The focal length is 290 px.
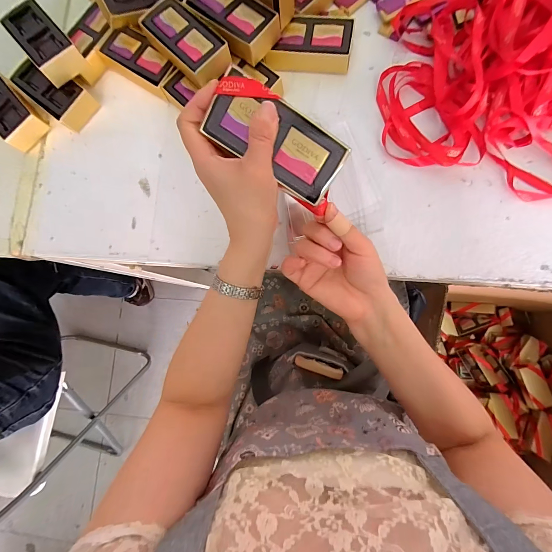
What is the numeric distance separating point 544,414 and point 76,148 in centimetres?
125.3

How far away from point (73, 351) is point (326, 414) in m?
1.260

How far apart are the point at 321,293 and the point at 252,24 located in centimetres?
34.1

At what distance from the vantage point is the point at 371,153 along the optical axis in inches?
15.12

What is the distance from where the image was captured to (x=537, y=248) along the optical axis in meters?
0.341

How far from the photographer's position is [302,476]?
218 mm

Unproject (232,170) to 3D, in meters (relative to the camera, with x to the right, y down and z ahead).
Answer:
(-0.035, -0.086, 0.241)

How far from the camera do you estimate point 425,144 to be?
0.356 meters

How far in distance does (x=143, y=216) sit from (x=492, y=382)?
99.9 cm

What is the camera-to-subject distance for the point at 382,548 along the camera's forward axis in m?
0.165

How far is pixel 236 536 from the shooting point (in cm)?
17.5

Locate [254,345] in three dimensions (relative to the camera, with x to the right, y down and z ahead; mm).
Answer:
(-40, 133, 556)

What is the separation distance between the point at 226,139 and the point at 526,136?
1.224ft

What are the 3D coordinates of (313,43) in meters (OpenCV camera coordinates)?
(0.050, -0.305, 0.388)

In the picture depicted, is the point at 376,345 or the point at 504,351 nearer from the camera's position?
the point at 376,345

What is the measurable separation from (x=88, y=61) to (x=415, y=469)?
63.1cm

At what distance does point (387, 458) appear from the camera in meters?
0.236

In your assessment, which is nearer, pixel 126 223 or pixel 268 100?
pixel 268 100

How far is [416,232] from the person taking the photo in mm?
364

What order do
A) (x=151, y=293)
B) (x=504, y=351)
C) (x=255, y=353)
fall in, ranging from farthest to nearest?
(x=151, y=293)
(x=504, y=351)
(x=255, y=353)

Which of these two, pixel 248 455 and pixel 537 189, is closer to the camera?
pixel 248 455

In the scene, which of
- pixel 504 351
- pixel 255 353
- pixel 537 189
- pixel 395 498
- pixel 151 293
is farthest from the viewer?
pixel 151 293

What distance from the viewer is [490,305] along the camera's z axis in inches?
34.48
